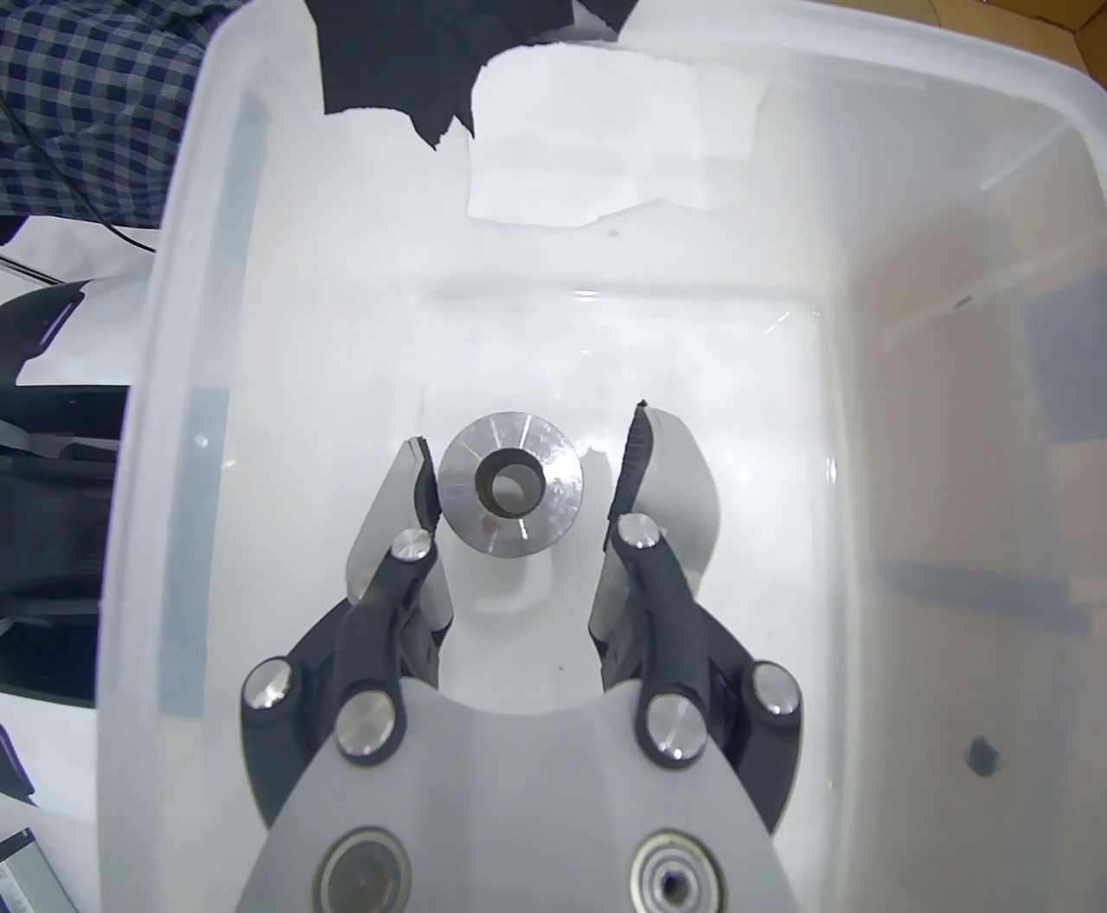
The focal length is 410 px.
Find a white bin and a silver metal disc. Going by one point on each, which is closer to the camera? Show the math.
White bin: pixel (878, 343), depth ~ 14.3 cm
Silver metal disc: pixel (508, 476), depth ~ 10.9 cm
Depths: 10.9 < 14.3
Closer to the camera: silver metal disc
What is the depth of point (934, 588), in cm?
12.0
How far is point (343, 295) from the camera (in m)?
0.16
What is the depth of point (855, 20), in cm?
7.3
